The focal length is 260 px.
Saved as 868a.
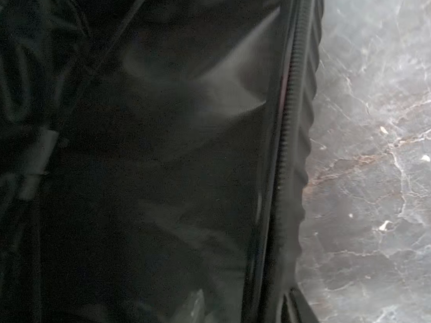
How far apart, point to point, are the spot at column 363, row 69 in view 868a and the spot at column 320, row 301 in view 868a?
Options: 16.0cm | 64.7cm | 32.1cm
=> 16.0cm
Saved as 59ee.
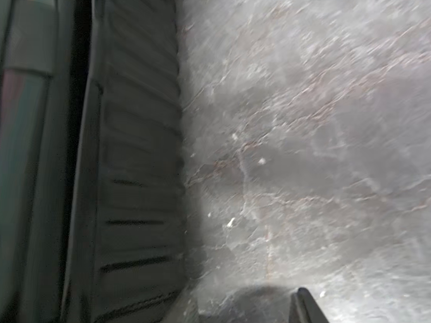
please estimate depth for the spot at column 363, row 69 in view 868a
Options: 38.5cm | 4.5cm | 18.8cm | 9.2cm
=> 18.8cm
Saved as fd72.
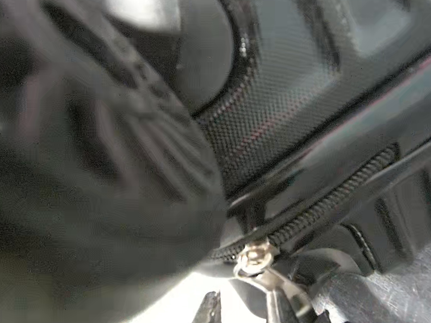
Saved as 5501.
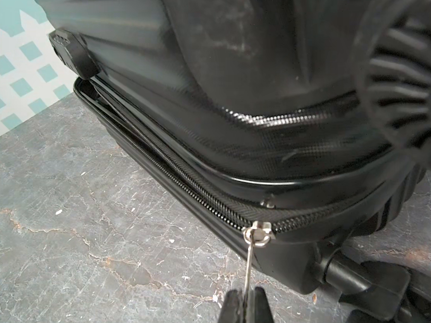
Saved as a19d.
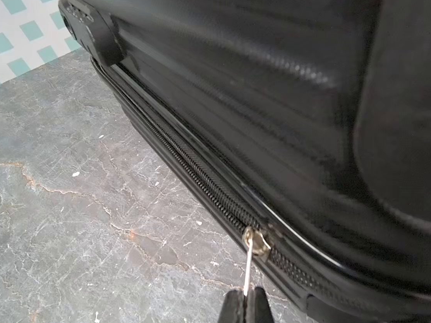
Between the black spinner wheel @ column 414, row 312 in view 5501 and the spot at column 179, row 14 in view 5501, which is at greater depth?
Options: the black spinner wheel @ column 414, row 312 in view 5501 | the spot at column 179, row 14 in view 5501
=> the black spinner wheel @ column 414, row 312 in view 5501
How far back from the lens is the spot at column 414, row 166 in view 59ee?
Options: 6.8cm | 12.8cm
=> 12.8cm
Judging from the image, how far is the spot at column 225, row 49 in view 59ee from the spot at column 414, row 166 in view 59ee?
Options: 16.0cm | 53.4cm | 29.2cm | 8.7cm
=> 16.0cm
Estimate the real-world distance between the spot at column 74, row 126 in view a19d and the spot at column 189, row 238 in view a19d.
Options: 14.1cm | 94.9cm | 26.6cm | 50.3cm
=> 26.6cm
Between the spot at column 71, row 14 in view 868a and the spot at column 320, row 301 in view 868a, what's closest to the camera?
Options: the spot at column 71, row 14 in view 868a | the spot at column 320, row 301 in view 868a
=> the spot at column 320, row 301 in view 868a
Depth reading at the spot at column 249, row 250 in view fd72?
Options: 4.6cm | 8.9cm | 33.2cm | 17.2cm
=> 8.9cm
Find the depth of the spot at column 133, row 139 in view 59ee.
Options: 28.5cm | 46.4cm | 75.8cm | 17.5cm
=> 17.5cm
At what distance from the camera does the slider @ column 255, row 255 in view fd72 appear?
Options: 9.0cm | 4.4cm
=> 9.0cm
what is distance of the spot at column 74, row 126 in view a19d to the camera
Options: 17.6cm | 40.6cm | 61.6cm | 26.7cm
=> 40.6cm
